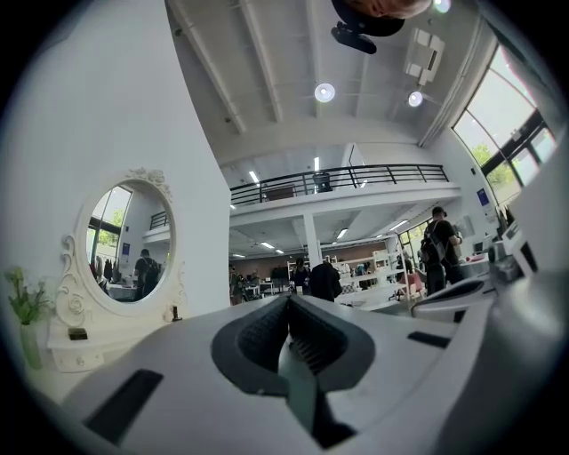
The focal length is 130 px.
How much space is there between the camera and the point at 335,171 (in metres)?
3.853

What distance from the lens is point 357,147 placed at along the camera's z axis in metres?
4.237

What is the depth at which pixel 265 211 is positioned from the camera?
352.8 cm

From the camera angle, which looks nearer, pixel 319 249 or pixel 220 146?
pixel 319 249

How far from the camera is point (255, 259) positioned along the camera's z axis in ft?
20.704

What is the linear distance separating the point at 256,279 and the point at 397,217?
256.16 inches

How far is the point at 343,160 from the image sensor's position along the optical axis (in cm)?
502.8

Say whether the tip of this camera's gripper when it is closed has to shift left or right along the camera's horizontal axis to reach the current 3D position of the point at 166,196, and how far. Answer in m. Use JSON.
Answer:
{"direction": "left", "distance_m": 0.693}

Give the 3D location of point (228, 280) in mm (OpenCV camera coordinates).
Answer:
(-594, 529, 1245)

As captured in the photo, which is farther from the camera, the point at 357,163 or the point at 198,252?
the point at 357,163

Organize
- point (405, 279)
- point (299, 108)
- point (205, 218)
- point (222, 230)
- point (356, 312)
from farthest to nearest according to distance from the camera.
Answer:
point (299, 108) → point (405, 279) → point (222, 230) → point (205, 218) → point (356, 312)

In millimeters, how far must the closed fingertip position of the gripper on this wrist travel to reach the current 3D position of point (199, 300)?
1006

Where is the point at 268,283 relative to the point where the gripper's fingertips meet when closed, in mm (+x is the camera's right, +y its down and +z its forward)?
(-855, 2508, 5747)

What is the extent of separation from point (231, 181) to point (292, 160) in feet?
8.976

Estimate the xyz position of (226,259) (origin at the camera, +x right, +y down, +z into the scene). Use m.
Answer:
(-0.617, 0.323, 1.283)

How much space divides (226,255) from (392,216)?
548.7 centimetres

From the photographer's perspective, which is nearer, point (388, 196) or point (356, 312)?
point (356, 312)

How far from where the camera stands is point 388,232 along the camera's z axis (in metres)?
5.059

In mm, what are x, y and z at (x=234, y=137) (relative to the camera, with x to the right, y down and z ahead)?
(-2023, -3550, 4394)

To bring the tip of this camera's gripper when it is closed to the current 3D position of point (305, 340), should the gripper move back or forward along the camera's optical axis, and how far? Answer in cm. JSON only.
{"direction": "back", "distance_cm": 3.1}

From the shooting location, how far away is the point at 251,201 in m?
3.845

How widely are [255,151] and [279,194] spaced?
207.1cm

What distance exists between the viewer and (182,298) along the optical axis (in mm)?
622

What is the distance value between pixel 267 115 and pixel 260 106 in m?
0.406

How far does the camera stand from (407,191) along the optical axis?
9.995 ft

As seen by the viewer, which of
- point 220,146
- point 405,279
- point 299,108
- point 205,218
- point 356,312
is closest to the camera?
point 356,312

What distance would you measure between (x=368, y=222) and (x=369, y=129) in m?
3.650
